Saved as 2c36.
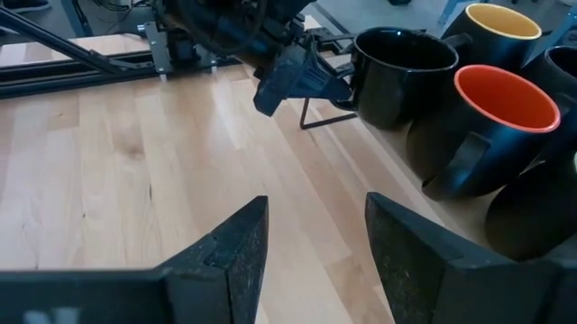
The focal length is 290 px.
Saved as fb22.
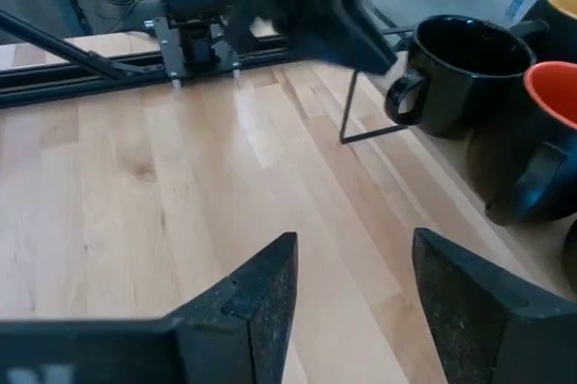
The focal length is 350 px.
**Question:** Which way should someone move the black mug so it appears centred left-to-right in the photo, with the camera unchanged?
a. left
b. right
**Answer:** a

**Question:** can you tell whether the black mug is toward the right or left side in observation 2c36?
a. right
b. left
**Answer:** a

